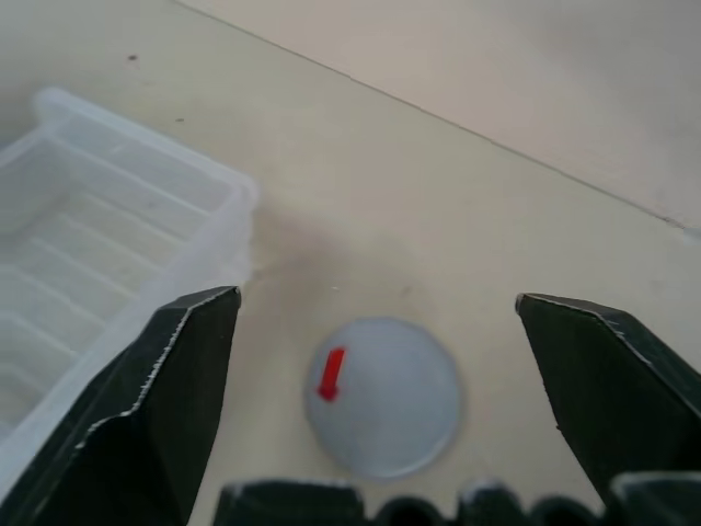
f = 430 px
Question: Quick one: how much further out is pixel (401, 471) than pixel (573, 359)?
Answer: 15.3 cm.

Question: From the lid at (383, 395), how far is pixel (694, 241)?
Answer: 28.2 cm.

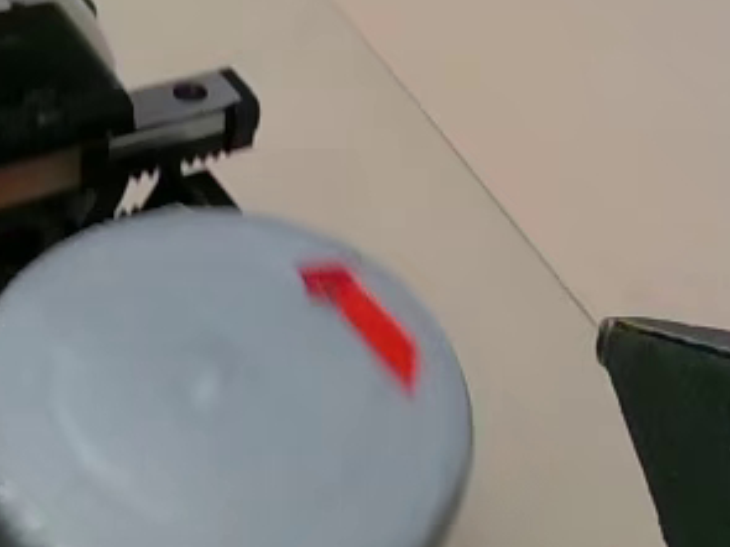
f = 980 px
Question: From the lid at (216, 419), how far is pixel (50, 120)?
Answer: 6.9 cm.

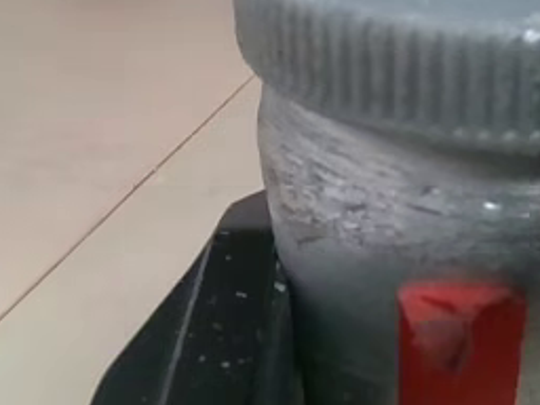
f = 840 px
Question: From pixel (328, 258), how far is the jar at (481, 340)?
Answer: 1.4 cm.

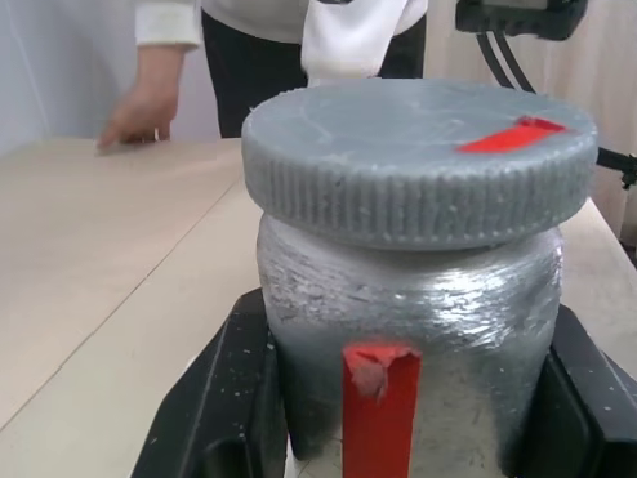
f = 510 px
Question: From pixel (364, 405), how far is the jar at (411, 309)?
Answer: 1.4 cm.

